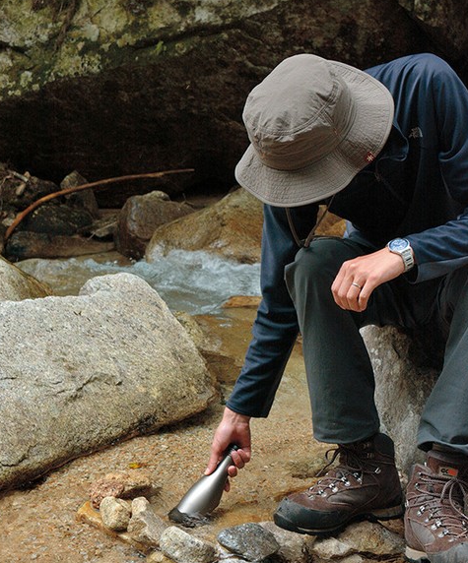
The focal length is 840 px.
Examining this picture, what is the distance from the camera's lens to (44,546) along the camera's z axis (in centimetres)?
246

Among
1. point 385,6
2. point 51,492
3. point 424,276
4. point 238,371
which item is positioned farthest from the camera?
point 385,6

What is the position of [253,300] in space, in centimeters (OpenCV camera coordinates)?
(14, 13, 586)

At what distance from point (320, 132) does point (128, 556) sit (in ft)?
4.28

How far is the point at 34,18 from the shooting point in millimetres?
7962

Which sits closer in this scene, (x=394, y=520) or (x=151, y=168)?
(x=394, y=520)

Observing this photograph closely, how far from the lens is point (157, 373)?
340cm

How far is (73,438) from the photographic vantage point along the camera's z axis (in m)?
3.02

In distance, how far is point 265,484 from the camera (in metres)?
2.88

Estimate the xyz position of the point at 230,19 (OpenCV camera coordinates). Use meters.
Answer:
(-0.03, -2.27, 7.31)

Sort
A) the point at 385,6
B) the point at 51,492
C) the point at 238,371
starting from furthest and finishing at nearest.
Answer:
the point at 385,6 > the point at 238,371 > the point at 51,492

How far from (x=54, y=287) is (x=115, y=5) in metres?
2.89

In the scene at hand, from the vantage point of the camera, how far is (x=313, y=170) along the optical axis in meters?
2.14

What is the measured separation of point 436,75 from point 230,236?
4.82 metres

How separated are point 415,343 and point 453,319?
0.45m

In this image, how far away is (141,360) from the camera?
3401 mm

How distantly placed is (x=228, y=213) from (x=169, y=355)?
3.86 metres

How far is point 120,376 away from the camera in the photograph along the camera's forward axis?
10.8ft

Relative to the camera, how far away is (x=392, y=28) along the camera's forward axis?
7.11 metres

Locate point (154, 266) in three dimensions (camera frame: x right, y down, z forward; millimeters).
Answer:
(-674, -129, 7111)

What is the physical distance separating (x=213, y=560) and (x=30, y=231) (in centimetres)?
580

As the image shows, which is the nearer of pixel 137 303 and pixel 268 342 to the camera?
pixel 268 342

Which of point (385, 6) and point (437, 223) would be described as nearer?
point (437, 223)
